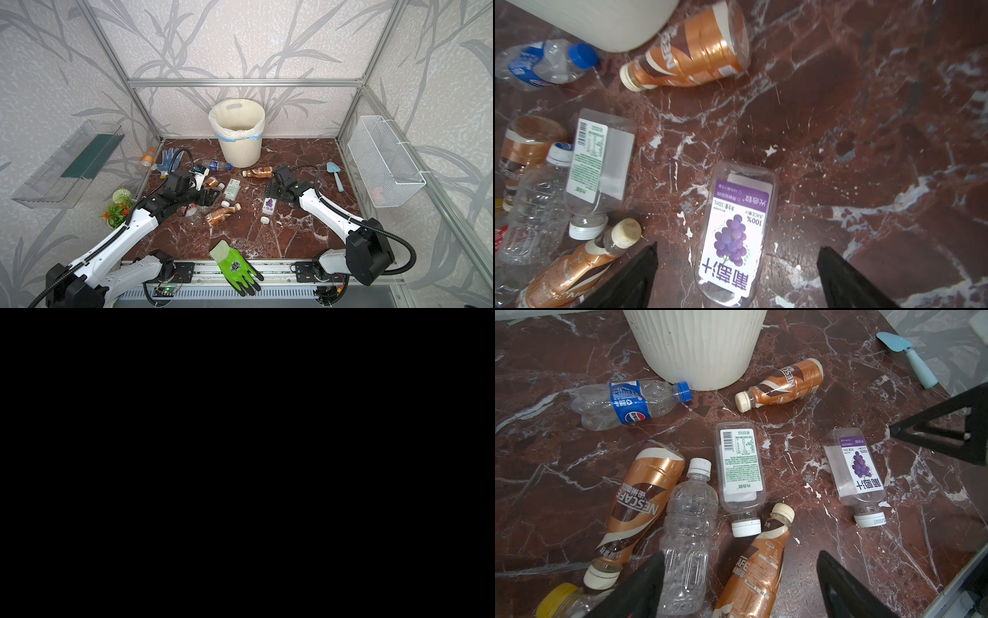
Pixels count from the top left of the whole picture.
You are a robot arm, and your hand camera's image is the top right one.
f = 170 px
The approach-axis offset between the TCP and the grape-label bottle near [735, 235] is 0.05 m.
